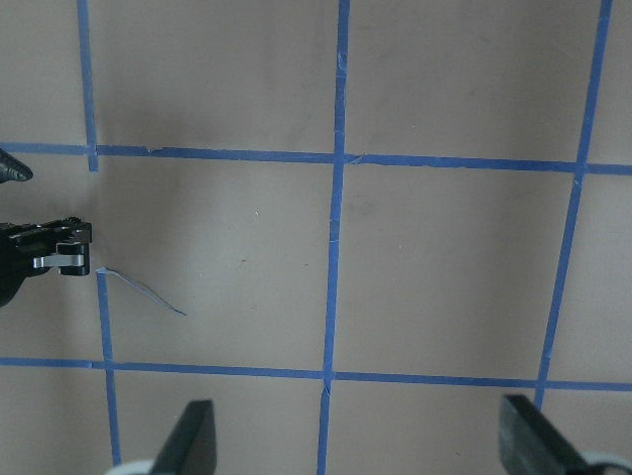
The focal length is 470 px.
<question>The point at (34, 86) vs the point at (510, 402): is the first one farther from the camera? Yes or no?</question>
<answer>yes</answer>
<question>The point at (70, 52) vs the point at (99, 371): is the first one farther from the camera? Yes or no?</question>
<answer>no</answer>
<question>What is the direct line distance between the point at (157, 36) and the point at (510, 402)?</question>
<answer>43.7 cm</answer>
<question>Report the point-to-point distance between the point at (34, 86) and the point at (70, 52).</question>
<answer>4.9 cm</answer>
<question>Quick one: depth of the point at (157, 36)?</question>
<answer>44.1 cm</answer>
